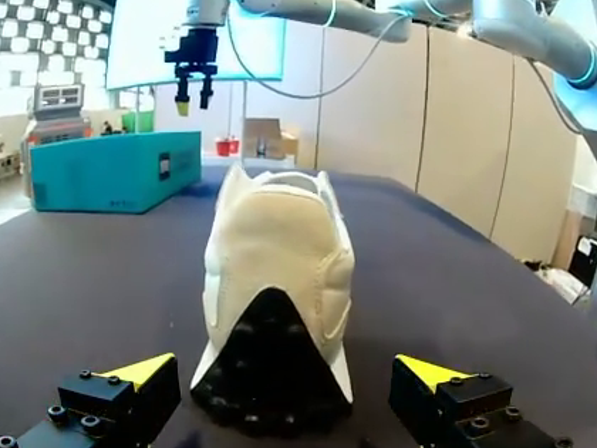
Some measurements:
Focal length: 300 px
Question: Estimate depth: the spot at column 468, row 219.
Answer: 2.269 metres.

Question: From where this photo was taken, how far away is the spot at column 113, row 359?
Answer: 0.163 metres.

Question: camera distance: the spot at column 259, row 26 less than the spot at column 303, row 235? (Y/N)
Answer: N.

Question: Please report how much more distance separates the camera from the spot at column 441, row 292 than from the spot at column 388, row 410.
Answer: 0.145 metres.

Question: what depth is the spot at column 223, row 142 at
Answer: 1.959 metres.

